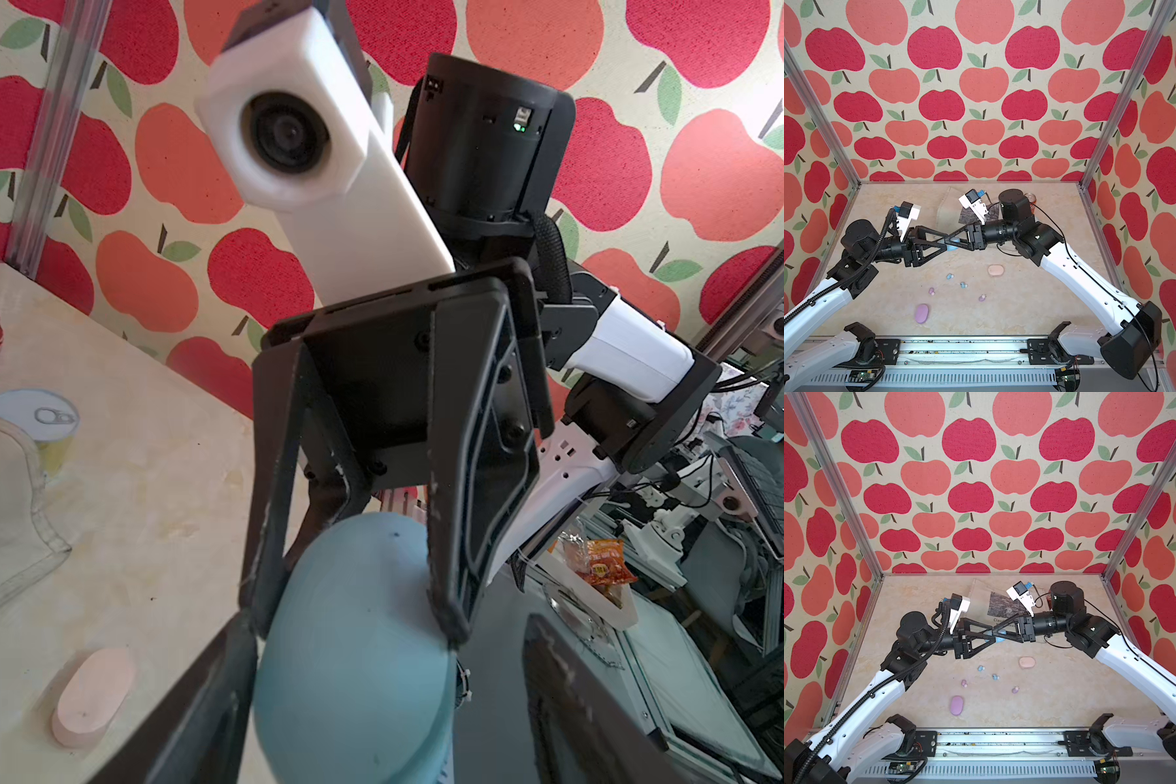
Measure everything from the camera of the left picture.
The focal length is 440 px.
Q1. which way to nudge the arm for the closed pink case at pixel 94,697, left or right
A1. left

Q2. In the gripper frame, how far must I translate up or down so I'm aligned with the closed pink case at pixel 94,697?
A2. down 10.0 in

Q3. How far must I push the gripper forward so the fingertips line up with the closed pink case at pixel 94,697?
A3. 5.1 in

